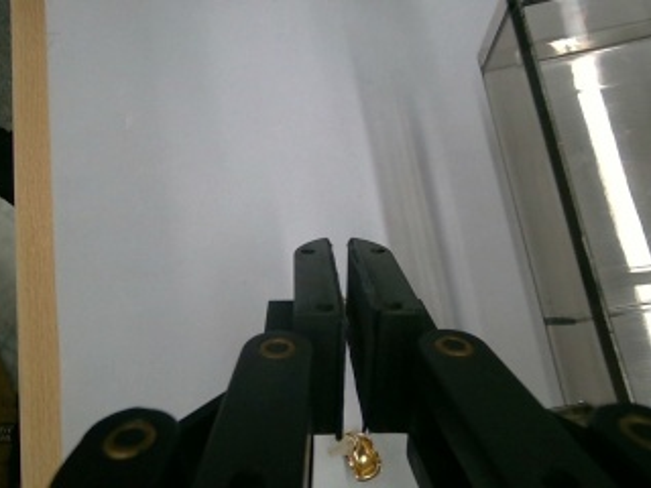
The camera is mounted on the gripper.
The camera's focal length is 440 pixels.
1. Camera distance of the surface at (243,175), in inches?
I'd say 6.1 inches.
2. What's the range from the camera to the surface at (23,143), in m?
Roughly 0.158 meters.
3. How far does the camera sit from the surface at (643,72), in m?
Maybe 0.162 meters.
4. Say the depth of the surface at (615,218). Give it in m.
The camera is 0.152 meters from the surface at (615,218).
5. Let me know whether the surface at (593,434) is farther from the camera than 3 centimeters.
Yes
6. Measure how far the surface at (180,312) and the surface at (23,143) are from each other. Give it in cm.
Estimated: 8.8 centimeters.
